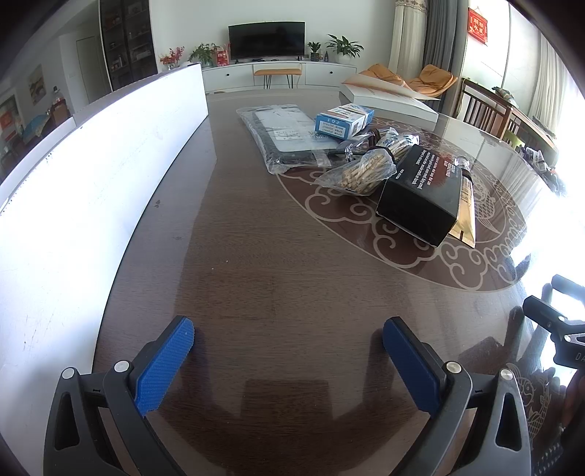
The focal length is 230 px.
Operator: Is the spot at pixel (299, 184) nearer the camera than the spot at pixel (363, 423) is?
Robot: Nope
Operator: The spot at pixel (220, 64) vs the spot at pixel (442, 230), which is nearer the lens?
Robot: spot at pixel (442, 230)
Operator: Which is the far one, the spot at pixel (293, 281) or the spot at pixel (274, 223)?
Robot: spot at pixel (274, 223)
